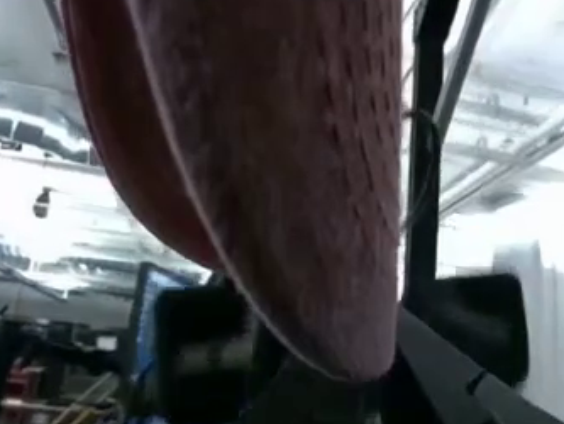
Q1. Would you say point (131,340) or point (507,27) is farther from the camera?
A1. Point (507,27)

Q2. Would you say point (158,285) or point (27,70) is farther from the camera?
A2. Point (27,70)

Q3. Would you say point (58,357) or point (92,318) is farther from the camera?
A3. Point (92,318)

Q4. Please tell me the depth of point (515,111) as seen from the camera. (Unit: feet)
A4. Approx. 10.7 ft

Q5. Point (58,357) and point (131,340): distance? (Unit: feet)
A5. Approx. 0.8 ft

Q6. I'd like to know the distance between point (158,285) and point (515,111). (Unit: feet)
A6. Approx. 9.5 ft

